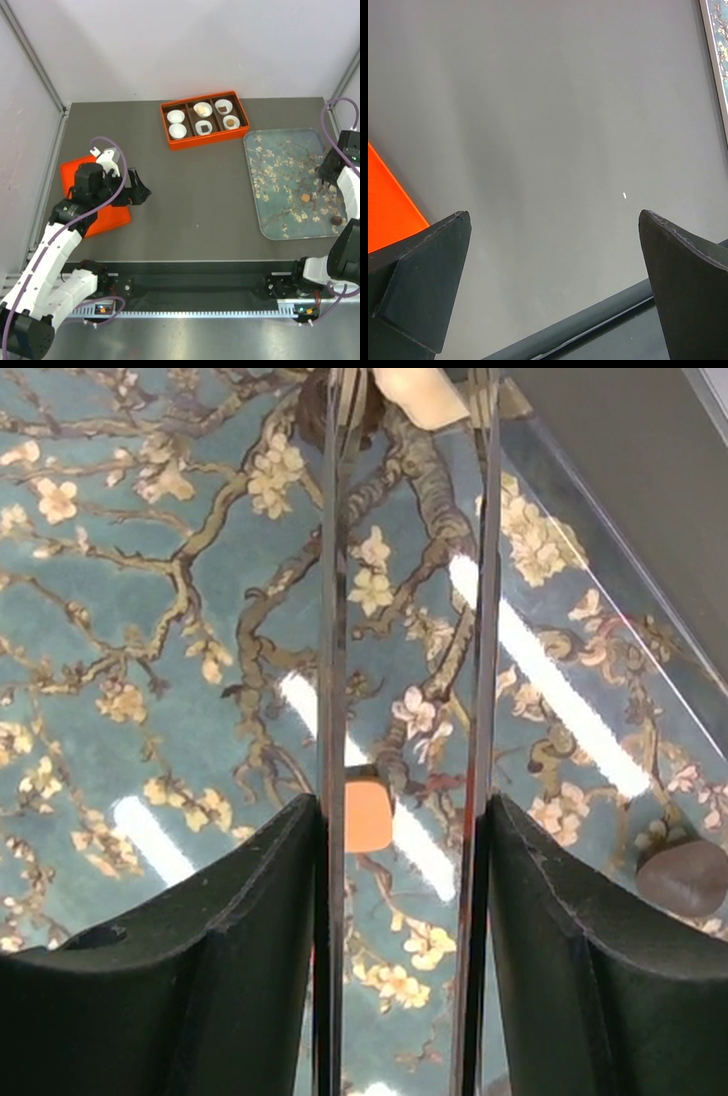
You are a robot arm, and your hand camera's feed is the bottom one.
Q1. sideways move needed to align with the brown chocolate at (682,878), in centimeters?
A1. For the brown chocolate at (682,878): 9.7 centimeters right.

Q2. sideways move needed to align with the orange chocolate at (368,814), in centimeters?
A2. For the orange chocolate at (368,814): 1.5 centimeters left.

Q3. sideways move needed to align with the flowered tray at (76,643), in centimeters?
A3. For the flowered tray at (76,643): 12.1 centimeters left.

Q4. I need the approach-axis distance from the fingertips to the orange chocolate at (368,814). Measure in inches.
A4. 2.0 inches from the fingertips.

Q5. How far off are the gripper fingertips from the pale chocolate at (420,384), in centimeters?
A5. Looks like 14.0 centimeters.

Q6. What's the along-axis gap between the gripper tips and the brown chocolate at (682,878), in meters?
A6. Looks like 0.029 meters.

